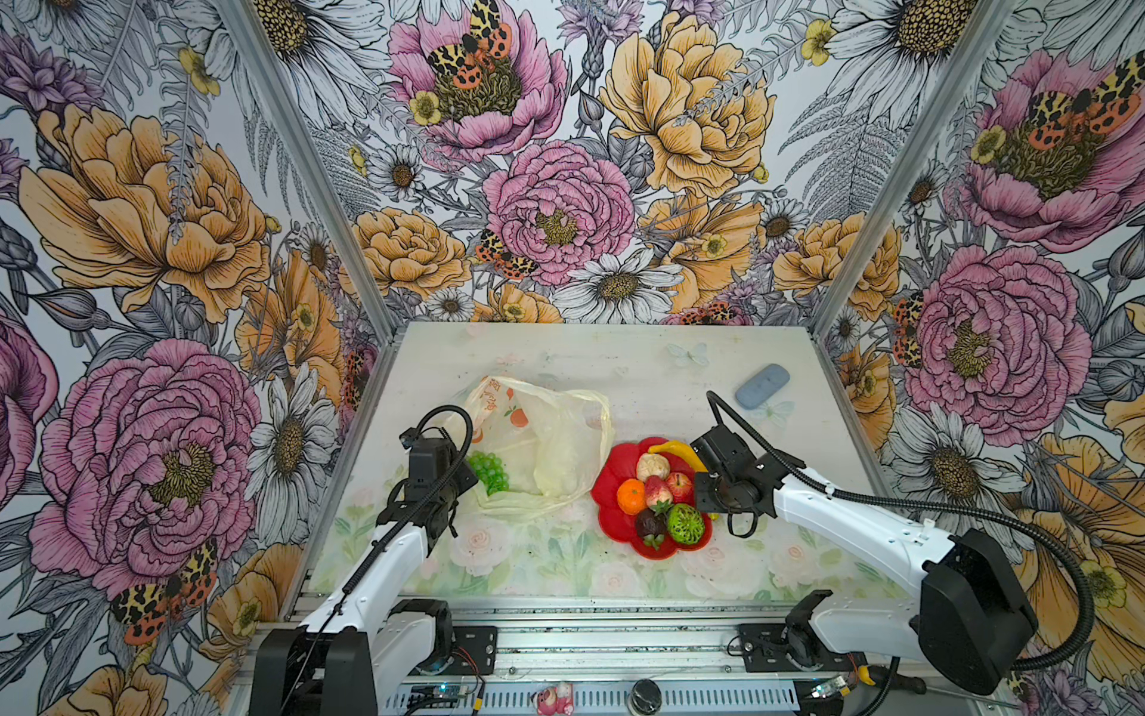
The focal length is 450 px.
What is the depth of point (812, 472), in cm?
58.2
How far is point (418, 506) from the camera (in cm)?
59.3
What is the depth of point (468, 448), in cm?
67.3
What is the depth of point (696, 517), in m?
0.824
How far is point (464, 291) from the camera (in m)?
1.185
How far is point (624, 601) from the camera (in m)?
0.820
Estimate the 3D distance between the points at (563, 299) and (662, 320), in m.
0.288
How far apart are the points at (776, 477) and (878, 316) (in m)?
0.670
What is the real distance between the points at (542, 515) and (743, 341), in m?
0.713
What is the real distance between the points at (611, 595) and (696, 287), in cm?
76.0
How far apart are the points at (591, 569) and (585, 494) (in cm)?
13.4
